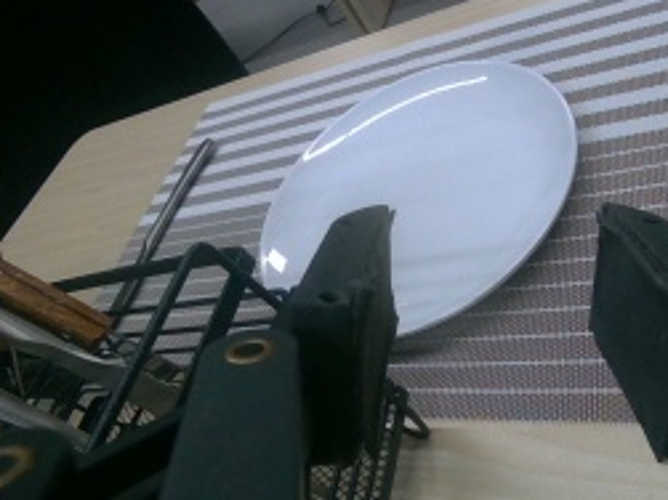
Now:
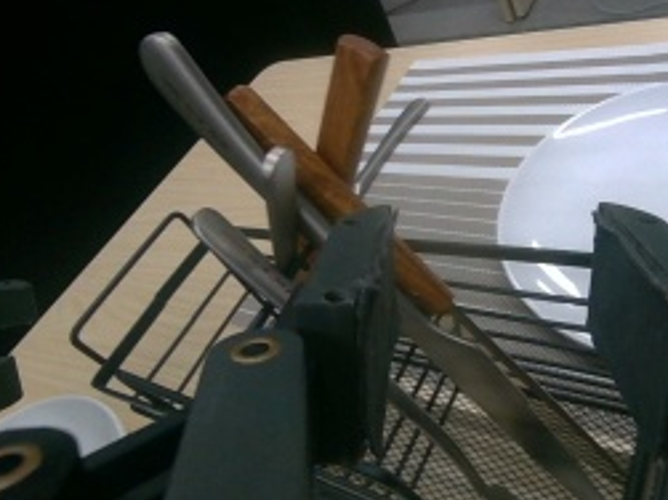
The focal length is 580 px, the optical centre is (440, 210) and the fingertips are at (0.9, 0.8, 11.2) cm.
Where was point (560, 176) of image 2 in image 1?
[315, 188]
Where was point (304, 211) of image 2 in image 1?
out of view
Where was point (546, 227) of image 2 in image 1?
[300, 239]
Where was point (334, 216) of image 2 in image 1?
out of view
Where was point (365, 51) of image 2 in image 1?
out of view
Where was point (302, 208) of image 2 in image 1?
out of view
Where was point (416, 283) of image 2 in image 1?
[66, 320]
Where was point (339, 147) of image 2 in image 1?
out of view
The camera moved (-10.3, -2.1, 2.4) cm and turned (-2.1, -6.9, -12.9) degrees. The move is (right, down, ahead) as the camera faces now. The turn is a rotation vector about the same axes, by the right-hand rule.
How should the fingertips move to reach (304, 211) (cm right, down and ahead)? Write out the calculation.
Same point in image 1: out of view, so can't triangulate
Estimated depth ≈ 18.3 cm
Right of the camera = (x - centre x) · depth / focal length = (304 - 440) · 18.3 / 580 = -4.3 cm
Down from the camera = (y - centre y) · depth / focal length = (211 - 210) · 18.3 / 580 = 0.0 cm
Offset = (right, down, depth) - fingertips = (-4.3, 0.0, 18.3) - (0.9, 0.8, 11.2) = (-5.2, -0.8, 7.1) cm
Would the fingertips close on that exact spot? no
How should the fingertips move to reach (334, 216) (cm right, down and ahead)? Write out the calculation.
Same point in image 1: out of view, so can't triangulate
Estimated depth ≈ 18.6 cm
Right of the camera = (x - centre x) · depth / focal length = (334 - 440) · 18.6 / 580 = -3.4 cm
Down from the camera = (y - centre y) · depth / focal length = (216 - 210) · 18.6 / 580 = 0.2 cm
Offset = (right, down, depth) - fingertips = (-3.4, 0.2, 18.6) - (0.9, 0.8, 11.2) = (-4.3, -0.6, 7.4) cm
Would the fingertips close on that exact spot? no
